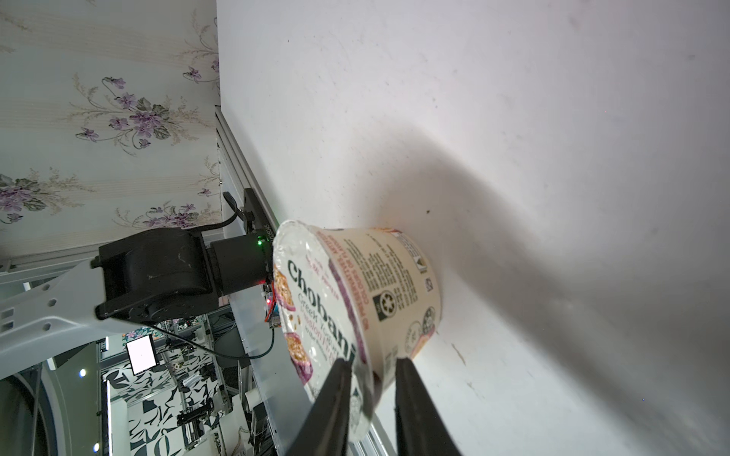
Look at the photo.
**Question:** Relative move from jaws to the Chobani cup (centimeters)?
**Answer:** About 0.2 cm left, 3.1 cm up and 0.2 cm forward.

